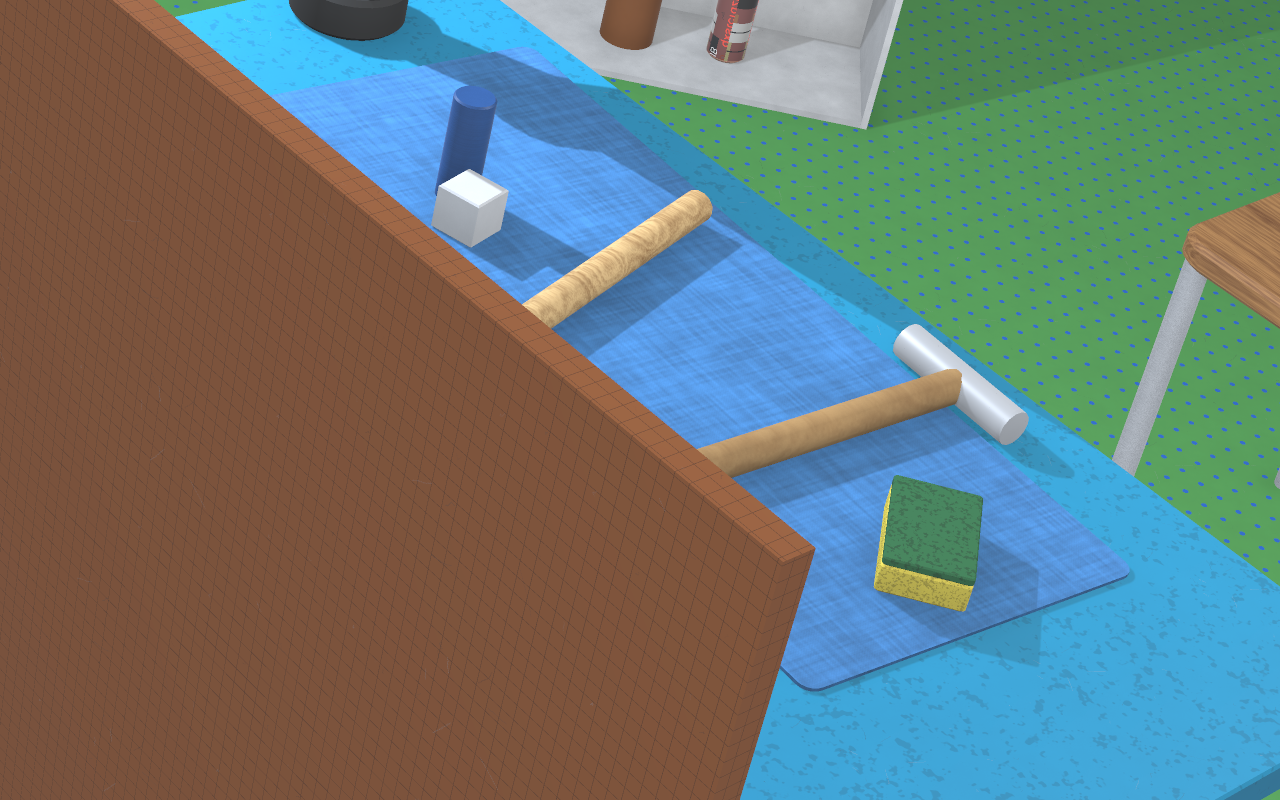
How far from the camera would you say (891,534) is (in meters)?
1.982

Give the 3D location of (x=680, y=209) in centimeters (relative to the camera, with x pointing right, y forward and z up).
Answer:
(2.9, 224.9, 13.6)

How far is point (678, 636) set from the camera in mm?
1400

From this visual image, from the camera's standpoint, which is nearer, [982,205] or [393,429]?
[393,429]

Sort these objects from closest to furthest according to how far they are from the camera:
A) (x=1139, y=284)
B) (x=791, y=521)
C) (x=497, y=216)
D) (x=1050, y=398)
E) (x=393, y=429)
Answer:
(x=393, y=429) < (x=791, y=521) < (x=497, y=216) < (x=1050, y=398) < (x=1139, y=284)

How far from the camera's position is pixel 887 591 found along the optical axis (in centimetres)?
197.5

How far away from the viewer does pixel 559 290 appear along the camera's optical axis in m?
2.133

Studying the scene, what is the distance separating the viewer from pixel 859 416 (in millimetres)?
2095

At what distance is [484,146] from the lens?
7.270 ft

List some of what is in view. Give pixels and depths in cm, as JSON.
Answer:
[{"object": "hammer", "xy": [880, 410], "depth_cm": 210.6}, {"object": "block", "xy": [469, 208], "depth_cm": 218.4}]

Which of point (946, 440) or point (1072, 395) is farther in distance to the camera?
point (1072, 395)

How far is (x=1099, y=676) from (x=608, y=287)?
45.2cm

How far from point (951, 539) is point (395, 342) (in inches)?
23.42

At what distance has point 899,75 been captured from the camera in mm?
4333

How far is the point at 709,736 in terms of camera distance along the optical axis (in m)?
1.403

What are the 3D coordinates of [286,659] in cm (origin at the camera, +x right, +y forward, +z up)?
(-18.5, 164.6, -13.6)

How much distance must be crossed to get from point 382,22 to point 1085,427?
1.541 metres

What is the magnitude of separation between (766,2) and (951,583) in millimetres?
2448
